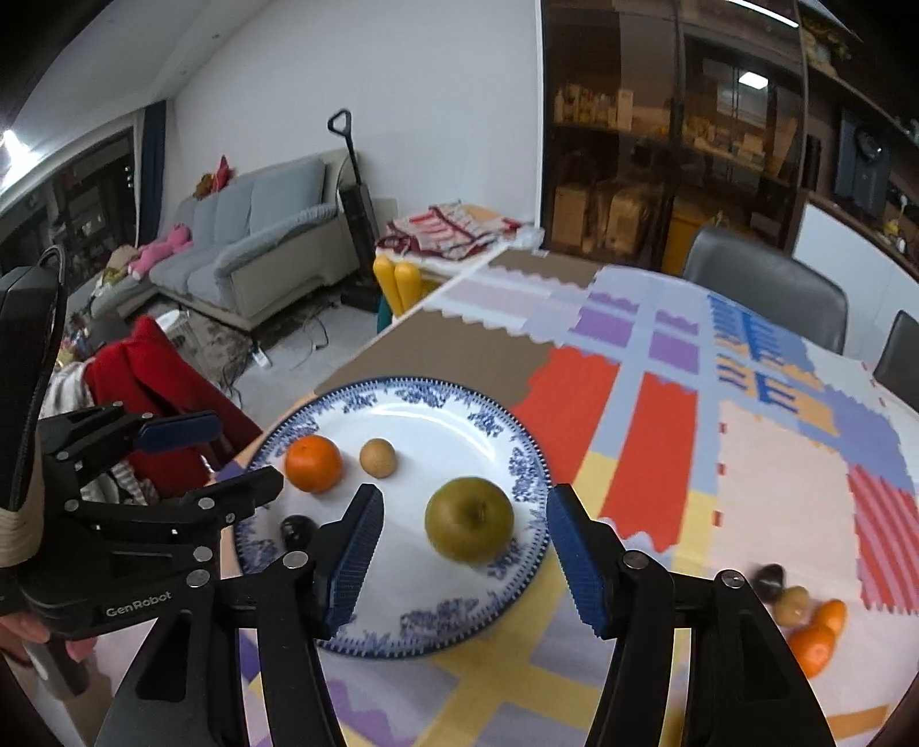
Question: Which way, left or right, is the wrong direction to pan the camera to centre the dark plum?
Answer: right

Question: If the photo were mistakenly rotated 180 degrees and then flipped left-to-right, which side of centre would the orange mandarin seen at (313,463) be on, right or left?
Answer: left

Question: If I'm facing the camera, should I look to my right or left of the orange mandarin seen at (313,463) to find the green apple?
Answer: left

